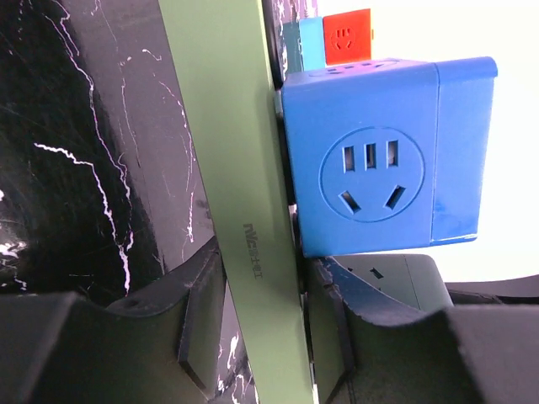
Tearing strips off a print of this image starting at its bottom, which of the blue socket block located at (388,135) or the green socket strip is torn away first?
the blue socket block
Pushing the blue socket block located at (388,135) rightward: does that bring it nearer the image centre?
no
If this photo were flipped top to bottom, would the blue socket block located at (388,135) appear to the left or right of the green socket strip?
right
